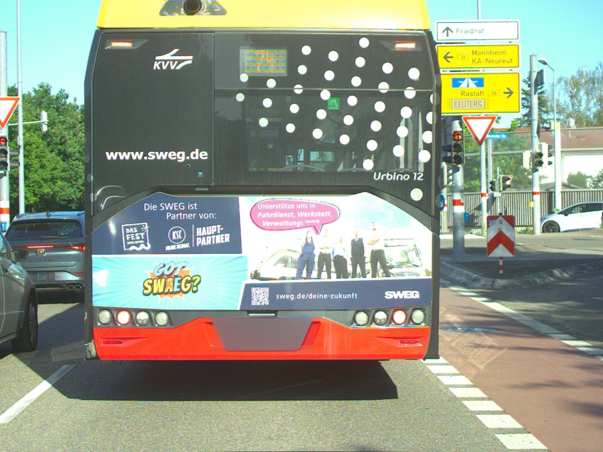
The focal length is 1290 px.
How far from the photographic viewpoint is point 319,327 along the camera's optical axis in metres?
9.10

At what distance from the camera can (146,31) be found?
29.8ft

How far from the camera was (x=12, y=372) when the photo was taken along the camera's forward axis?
11962mm

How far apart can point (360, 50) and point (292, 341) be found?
210cm

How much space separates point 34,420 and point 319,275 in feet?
7.53

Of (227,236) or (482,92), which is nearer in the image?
(227,236)

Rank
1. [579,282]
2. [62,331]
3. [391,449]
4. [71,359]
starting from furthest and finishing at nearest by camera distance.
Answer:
1. [579,282]
2. [62,331]
3. [71,359]
4. [391,449]

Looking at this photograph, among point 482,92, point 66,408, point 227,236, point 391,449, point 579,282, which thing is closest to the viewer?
point 391,449

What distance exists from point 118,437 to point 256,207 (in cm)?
183

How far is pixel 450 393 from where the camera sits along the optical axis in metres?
10.6

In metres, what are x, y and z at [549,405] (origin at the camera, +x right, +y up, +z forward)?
(1.89, -1.36, 9.87)

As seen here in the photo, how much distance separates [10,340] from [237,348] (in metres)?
3.99

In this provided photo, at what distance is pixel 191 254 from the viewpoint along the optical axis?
906 centimetres

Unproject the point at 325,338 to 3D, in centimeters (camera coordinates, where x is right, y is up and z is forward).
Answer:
(17, -79, 912)

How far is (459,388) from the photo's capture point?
422 inches

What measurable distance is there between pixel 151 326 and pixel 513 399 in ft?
9.97

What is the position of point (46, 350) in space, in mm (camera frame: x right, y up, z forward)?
(-2643, -1289, 13398)

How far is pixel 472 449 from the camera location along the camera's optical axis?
809 centimetres

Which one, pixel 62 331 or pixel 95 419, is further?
pixel 62 331

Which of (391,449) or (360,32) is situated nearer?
(391,449)

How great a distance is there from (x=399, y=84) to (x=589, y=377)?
3.81 metres

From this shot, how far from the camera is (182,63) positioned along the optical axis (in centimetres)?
902

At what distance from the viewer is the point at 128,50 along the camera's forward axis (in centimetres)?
910
